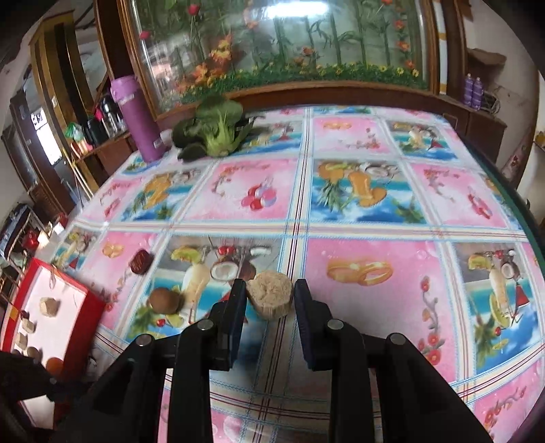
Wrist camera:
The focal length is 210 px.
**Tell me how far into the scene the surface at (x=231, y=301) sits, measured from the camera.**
It's 9.5 cm away.

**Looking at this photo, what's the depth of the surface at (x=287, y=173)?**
25.8 cm, roughly.

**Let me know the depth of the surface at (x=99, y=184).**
Roughly 152.4 cm from the viewpoint.

